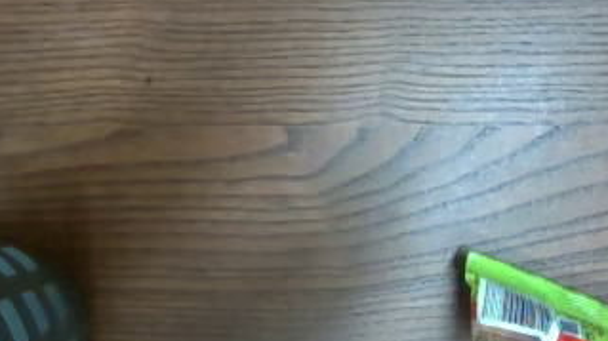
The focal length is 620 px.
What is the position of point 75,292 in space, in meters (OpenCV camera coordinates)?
(-0.116, 0.062, 0.309)

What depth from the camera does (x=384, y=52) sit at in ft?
1.019

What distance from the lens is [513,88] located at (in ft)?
1.011

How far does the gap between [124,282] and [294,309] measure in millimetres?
89

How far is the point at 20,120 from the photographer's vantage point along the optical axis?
1.044 ft

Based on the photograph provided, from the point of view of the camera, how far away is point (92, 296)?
0.318 m

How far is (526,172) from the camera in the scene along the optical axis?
308 millimetres

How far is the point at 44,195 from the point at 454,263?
0.213 m

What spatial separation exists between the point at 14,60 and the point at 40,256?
0.334 ft

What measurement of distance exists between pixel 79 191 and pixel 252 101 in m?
0.101

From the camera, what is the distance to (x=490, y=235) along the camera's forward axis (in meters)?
0.309

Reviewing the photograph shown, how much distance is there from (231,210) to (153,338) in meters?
0.079

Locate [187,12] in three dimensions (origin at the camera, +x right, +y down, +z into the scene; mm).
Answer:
(-58, -79, 314)

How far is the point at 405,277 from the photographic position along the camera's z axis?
0.311 m

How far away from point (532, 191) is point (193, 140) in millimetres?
171

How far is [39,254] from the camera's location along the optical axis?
1.034 feet

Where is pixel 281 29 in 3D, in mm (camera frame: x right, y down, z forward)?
(-12, -70, 313)

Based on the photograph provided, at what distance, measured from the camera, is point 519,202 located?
30.8cm
